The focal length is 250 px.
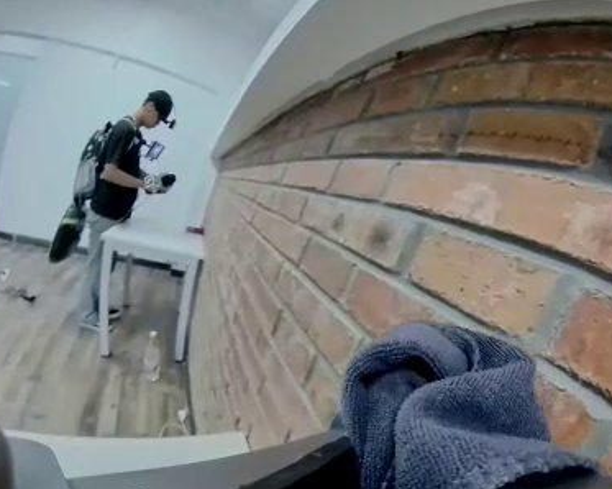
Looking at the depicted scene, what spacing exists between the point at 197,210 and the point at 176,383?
81.49 inches

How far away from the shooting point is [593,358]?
2.34 inches

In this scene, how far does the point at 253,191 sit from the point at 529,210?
766 mm

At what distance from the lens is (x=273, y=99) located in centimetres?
63.5

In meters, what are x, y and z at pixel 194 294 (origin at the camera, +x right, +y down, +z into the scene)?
(-0.715, 0.287, 1.585)

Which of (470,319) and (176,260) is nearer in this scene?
(470,319)

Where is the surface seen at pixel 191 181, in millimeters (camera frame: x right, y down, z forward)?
(-1315, -740, 2963)

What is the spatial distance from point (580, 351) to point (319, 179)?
0.383 meters

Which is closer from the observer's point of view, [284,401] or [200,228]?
[284,401]

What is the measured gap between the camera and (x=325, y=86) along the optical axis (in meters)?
0.493

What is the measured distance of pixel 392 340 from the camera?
3.36 inches

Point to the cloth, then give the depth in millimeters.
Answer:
(437, 419), 57 millimeters

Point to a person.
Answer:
[118,169]

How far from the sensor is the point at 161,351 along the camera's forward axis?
5.412 feet

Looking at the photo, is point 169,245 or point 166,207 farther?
point 166,207

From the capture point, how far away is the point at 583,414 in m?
0.052

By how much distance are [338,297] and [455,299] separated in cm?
13.8

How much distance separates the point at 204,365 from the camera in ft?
3.046

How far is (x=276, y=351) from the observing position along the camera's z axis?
0.364m
